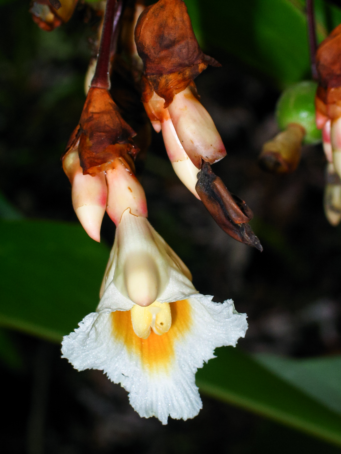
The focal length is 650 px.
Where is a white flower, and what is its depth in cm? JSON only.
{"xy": [156, 329], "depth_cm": 13.8}
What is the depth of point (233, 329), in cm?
13.7
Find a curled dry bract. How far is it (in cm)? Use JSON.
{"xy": [101, 133], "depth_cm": 12.3}
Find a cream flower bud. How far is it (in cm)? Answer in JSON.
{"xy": [86, 194], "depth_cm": 12.8}
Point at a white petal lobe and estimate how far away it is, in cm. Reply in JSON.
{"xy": [161, 378], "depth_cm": 14.0}
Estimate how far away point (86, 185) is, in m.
0.128
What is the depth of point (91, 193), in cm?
12.8
